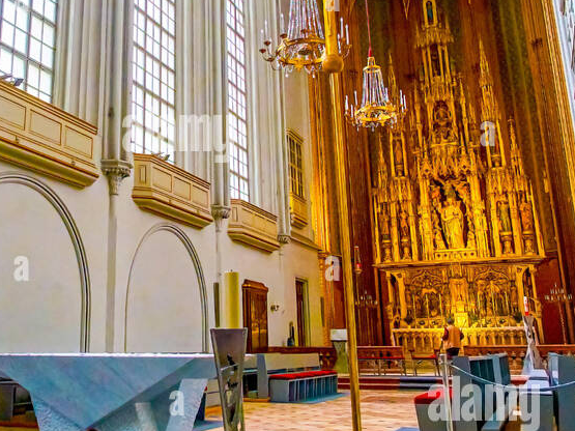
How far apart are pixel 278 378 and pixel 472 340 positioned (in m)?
13.0

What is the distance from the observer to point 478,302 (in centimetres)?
2311

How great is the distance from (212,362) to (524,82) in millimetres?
24648

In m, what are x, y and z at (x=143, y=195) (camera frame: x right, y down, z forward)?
(-2.74, -0.38, 11.58)

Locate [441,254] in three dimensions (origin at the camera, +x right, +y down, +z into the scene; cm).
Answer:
(523, 132, 2374)

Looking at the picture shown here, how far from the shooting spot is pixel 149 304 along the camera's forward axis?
1197cm

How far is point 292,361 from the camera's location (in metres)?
13.2

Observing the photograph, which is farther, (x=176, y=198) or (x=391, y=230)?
(x=391, y=230)

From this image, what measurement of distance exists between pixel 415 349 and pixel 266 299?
694cm

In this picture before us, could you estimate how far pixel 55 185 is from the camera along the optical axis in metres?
9.59

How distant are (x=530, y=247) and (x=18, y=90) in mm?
19062

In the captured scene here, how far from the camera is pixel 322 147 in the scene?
871 inches

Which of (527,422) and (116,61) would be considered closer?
(527,422)

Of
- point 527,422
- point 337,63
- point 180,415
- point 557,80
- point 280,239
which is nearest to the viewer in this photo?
point 337,63

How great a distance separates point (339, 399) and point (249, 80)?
29.8 ft

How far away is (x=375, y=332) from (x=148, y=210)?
547 inches

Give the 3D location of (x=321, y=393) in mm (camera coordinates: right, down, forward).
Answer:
(574, 3496, 13017)

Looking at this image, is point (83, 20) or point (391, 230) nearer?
point (83, 20)

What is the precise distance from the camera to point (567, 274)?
2337 cm

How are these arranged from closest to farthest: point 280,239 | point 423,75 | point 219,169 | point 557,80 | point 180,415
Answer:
point 180,415, point 219,169, point 280,239, point 557,80, point 423,75

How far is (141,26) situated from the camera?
41.7ft

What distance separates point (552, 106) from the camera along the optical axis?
24.5 m

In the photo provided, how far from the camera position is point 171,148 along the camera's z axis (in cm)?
1346
